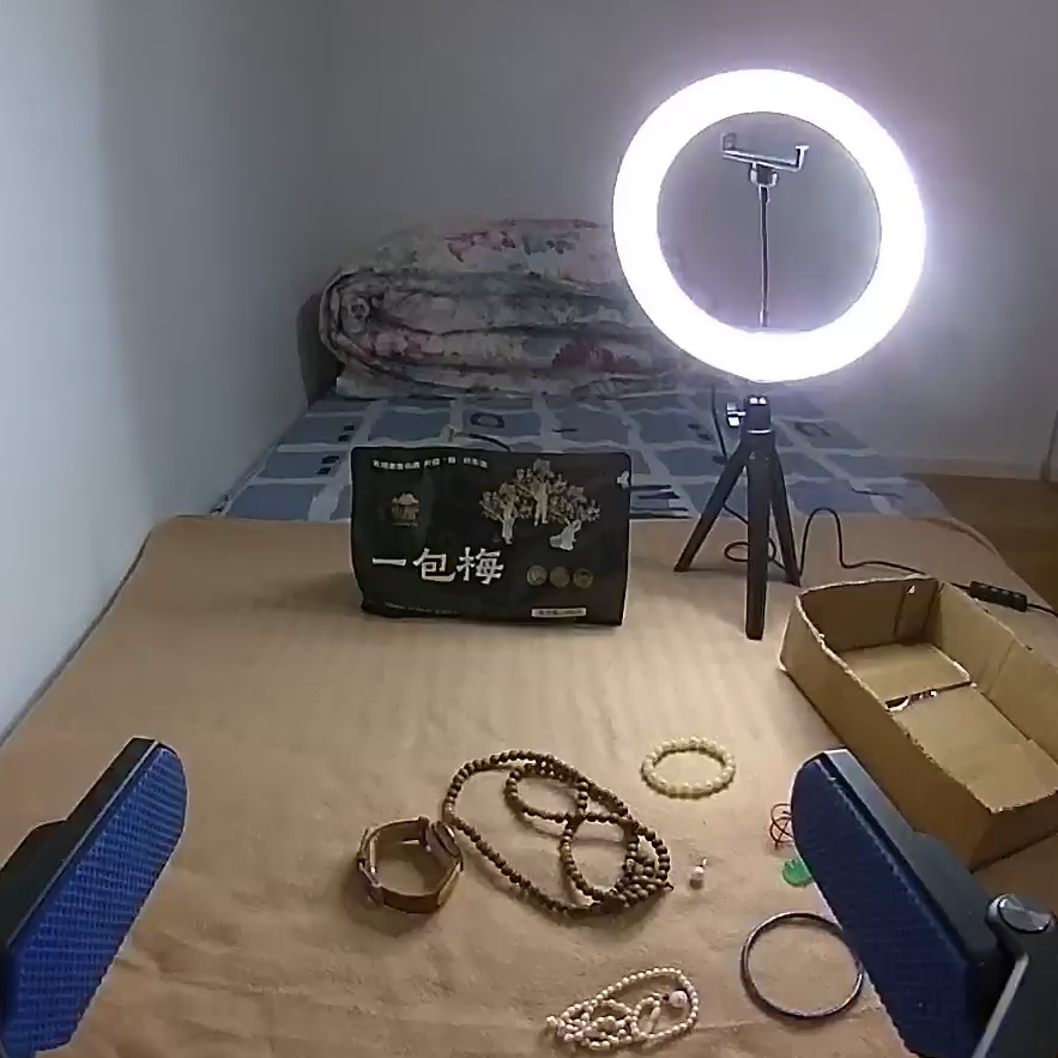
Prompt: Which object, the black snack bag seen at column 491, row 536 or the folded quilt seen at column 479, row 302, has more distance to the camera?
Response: the folded quilt

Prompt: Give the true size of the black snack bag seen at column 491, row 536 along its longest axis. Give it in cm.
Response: roughly 23.5 cm

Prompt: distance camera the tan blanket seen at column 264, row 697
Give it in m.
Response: roughly 0.535 m

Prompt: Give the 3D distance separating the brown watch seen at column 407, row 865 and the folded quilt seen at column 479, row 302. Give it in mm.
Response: roughly 1105 mm

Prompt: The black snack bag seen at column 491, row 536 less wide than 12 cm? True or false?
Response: false

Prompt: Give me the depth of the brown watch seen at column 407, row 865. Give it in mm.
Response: roughly 393 mm

